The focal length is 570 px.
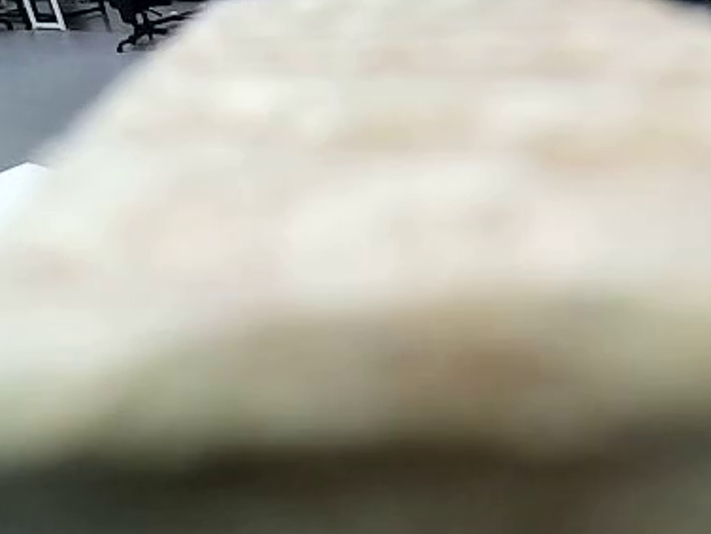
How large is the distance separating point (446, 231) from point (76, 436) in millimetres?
40

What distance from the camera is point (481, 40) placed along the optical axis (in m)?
0.09

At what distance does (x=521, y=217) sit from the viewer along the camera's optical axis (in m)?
0.06

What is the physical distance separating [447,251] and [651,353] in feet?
0.07

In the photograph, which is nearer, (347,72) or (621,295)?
(621,295)

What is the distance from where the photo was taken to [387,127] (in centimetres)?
6.9

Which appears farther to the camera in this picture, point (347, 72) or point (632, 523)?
point (347, 72)

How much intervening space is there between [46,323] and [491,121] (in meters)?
0.05

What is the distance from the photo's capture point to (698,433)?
2.02 inches

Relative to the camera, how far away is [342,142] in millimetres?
67

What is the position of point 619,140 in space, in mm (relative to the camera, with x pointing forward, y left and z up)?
(65, -29, 14)

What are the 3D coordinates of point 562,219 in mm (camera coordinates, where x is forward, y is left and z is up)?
(58, -21, 5)

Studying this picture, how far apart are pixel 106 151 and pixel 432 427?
50 mm

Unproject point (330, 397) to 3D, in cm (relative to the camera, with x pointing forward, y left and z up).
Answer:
(5.2, 0.2, -1.2)

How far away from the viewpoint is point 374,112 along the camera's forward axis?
0.236 feet

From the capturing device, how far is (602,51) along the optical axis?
3.19 inches

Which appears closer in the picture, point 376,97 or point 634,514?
point 634,514

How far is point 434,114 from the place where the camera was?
7.0cm

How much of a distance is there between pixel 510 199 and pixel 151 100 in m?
0.05

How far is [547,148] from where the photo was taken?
0.07 meters

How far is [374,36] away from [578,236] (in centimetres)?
5.0
